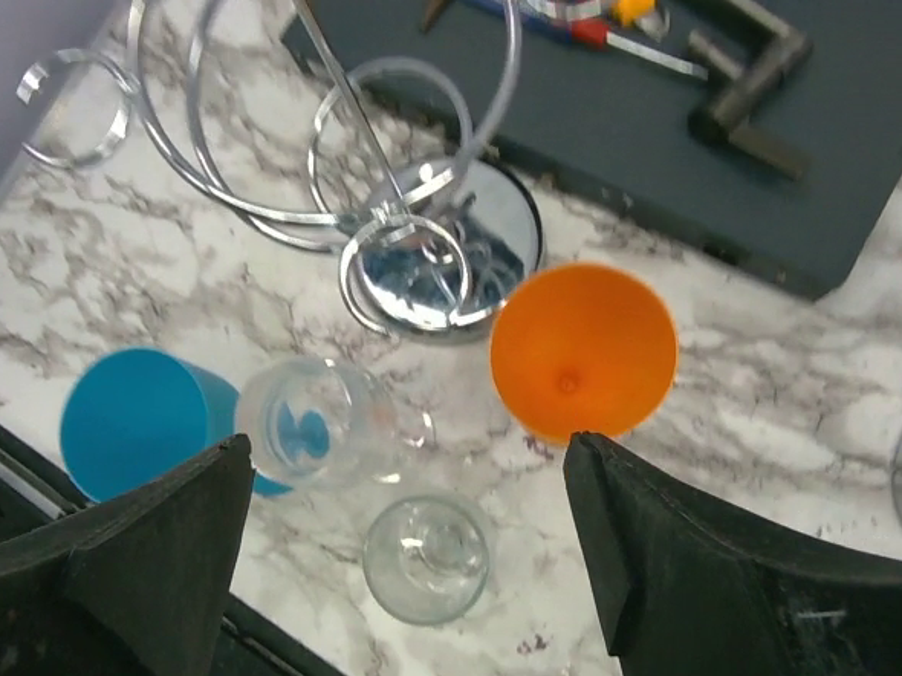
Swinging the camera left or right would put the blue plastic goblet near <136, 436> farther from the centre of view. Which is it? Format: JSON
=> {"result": "right"}
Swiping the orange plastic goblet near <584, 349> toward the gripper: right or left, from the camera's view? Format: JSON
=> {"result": "left"}
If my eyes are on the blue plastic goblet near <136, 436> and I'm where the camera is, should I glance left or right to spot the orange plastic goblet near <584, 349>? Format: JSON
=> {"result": "right"}
